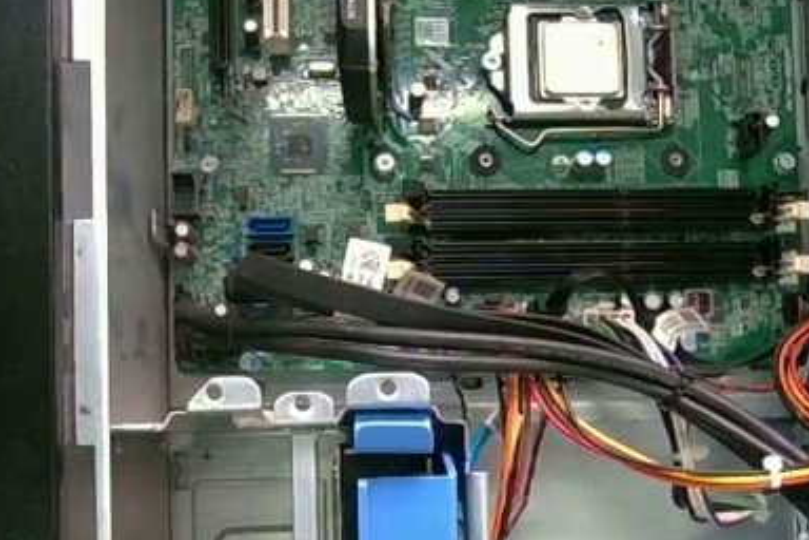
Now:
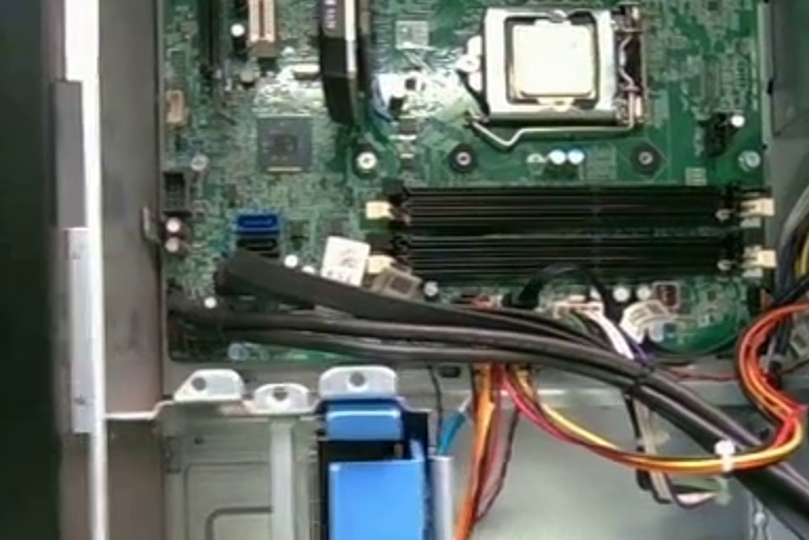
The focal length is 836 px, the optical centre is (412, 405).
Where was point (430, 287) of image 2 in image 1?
[452, 294]
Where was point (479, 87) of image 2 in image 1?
[501, 86]
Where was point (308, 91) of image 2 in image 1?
[324, 90]
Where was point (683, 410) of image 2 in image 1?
[725, 422]
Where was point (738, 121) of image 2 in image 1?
[773, 121]
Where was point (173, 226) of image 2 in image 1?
[182, 230]
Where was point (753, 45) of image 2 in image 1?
[786, 42]
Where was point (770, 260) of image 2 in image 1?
[807, 266]
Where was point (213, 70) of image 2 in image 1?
[225, 67]
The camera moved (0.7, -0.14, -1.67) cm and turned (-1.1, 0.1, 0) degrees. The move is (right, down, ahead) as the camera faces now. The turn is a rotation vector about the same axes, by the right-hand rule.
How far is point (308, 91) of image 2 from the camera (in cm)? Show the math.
In image 1: (324, 90)
Lens distortion: small
Without the rotation = (324, 90) rotated by (1.1, -0.1, 0) degrees = (322, 71)
Parallax in y = 71 − 91 = -20 px
Pixels from centre = 71 − 405 = -334 px
Depth = (focal length × move down − pixels from centre × move ahead) / parallax = (836 × (-0.14) − (-334) × (-1.67)) / (-20) = (-117.04 − 557.78) / (-20) = -674.82 / (-20) = 33.7 cm
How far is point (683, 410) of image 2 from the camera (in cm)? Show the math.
In image 1: (725, 422)
Lens distortion: small
Without the rotation = (725, 422) rotated by (1.1, -0.1, 0) degrees = (723, 406)
Parallax in x = 723 − 683 = 40 px
Pixels from centre = 723 − 412 = 311 px
Depth = (focal length × move right − pixels from centre × move ahead) / parallax = (836 × 0.7 − 311 × (-1.67)) / 40 = (585.2 − (-519.37)) / 40 = 1104.57 / 40 = 27.6 cm
